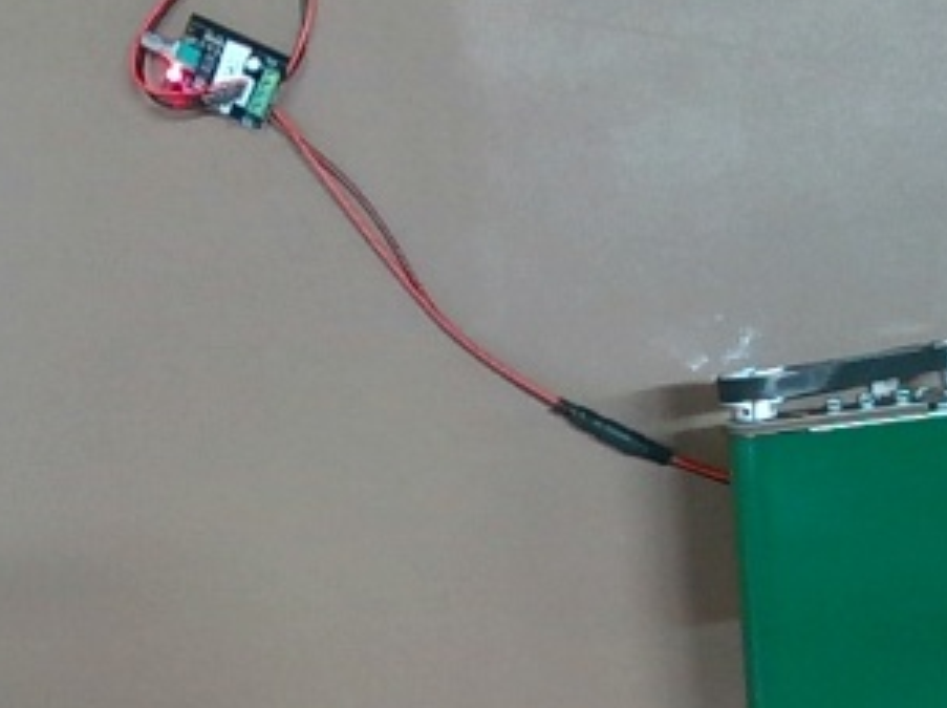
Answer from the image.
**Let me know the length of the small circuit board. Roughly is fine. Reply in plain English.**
The longest side of the small circuit board is approximately 5 centimeters.

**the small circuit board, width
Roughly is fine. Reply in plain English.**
The small circuit board is roughly 3 centimeters across.

